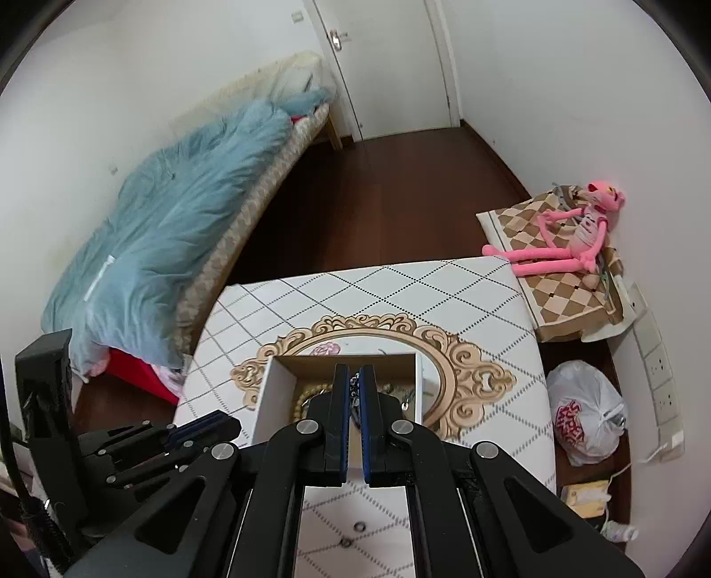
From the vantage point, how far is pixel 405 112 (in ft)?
6.01

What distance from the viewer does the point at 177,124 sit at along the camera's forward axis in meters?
1.78

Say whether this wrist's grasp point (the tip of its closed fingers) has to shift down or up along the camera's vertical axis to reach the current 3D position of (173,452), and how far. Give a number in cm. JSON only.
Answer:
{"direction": "down", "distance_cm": 6.0}

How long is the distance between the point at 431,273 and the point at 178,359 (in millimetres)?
542

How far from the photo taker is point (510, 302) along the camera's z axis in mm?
350

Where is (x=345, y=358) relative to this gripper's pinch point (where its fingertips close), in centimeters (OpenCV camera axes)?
(-0.9, 2.5, 17.0)

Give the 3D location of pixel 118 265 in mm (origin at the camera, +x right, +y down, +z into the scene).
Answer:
(-546, -85, 459)

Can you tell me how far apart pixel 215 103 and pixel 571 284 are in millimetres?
2637

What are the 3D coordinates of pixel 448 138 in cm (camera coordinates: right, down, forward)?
(73.5, -126.5, 175.6)

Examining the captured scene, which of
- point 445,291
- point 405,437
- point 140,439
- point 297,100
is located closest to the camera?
point 405,437

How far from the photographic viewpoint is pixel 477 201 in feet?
3.95

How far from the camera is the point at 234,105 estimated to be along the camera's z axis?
1.67 meters

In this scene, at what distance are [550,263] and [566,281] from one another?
0.07 m

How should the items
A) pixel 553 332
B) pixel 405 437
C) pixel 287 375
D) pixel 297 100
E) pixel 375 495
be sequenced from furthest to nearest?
1. pixel 297 100
2. pixel 553 332
3. pixel 287 375
4. pixel 375 495
5. pixel 405 437

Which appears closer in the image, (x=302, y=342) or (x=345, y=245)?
(x=302, y=342)

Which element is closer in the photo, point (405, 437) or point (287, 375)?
point (405, 437)

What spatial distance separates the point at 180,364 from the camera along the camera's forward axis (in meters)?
0.51

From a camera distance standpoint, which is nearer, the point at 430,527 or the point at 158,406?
the point at 430,527

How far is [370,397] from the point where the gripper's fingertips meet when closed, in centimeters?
3.3

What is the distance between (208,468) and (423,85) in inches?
94.57

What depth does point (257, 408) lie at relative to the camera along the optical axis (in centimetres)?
28.1

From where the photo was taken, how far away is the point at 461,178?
135.9 cm

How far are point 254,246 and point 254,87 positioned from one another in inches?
55.58

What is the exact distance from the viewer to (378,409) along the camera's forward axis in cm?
8.9

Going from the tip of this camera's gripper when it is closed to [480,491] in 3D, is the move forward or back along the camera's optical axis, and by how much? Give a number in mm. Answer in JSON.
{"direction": "back", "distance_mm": 78}

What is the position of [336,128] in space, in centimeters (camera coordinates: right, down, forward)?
(-14.6, -146.8, 198.0)

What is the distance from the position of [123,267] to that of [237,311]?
31.7 centimetres
